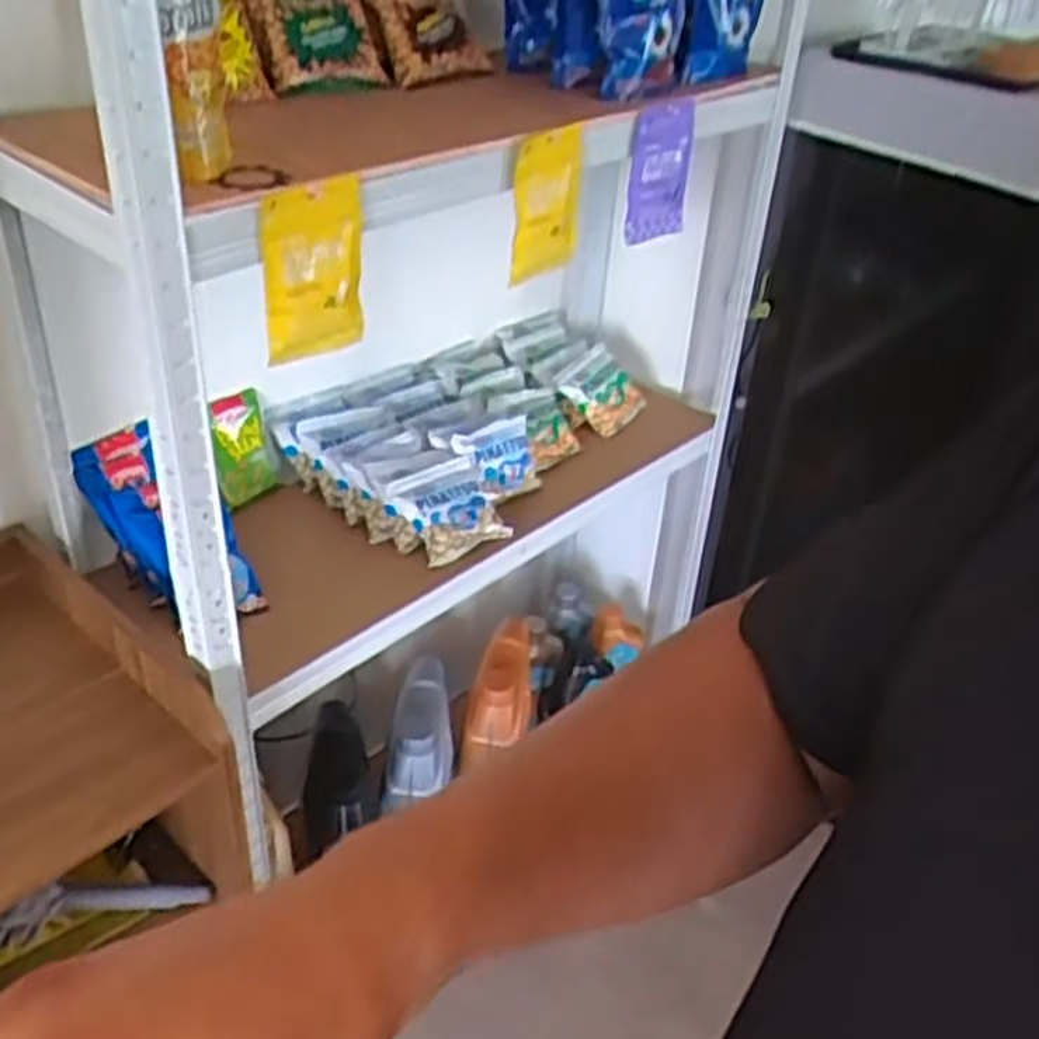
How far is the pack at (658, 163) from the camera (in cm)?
119.1
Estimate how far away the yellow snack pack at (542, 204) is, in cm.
105.6
